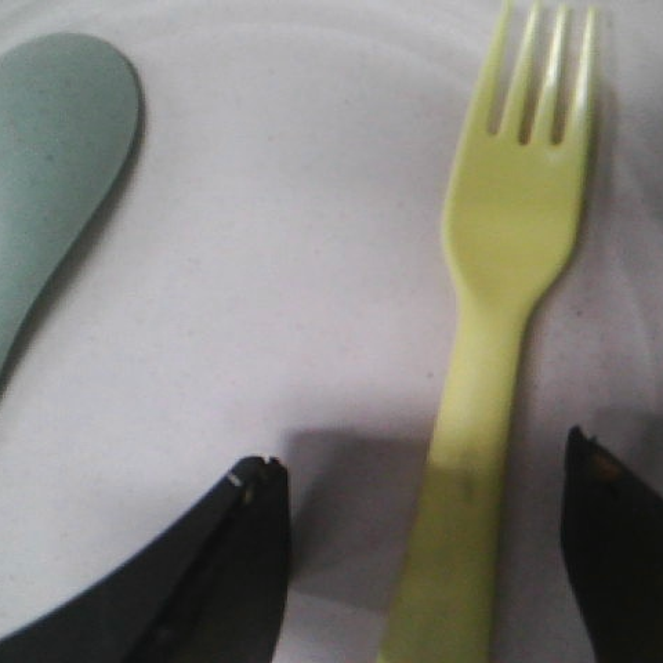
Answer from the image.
Query: If a reach ended at the grey-green rounded plastic spoon at (54, 107) instead of the small pale-yellow plastic fork at (520, 171), which way must the arm go to fix it, right or left?
Result: right
Query: If the small pale-yellow plastic fork at (520, 171) were knocked straight sideways toward the farther of the photo's left and right edges, which edge would it head for, right or left?
Result: left
Query: Which side of the grey-green rounded plastic spoon at (54, 107) is its near side to the gripper, left or right, as the camera sees it?
Result: right
